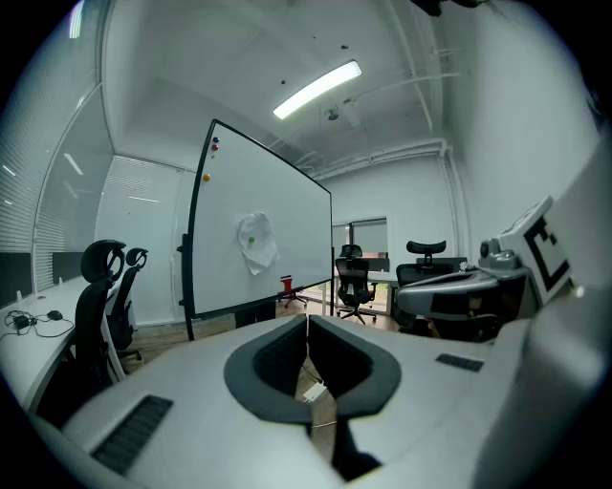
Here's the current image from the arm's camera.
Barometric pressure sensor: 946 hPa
<question>Need the farther of the surface at (x=269, y=228) and the surface at (x=234, y=163) from the camera.</question>
<answer>The surface at (x=269, y=228).</answer>
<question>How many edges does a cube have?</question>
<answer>Twelve edges</answer>
<question>What's the depth of the surface at (x=414, y=127) in this frame?</question>
<answer>1.808 metres.</answer>
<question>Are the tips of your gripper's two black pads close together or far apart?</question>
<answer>Close together</answer>
<question>Estimate the camera's range to the surface at (x=305, y=261).</question>
<answer>1.042 metres.</answer>
<question>The surface at (x=204, y=314) or the paper seen at (x=255, y=242), which one's closer?</question>
<answer>The surface at (x=204, y=314).</answer>
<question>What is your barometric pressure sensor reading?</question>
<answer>My barometric pressure sensor reads 946 hPa.</answer>
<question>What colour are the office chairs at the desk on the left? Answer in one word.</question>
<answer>Black</answer>
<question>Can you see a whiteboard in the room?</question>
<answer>Yes, there is a large whiteboard standing in the room.</answer>
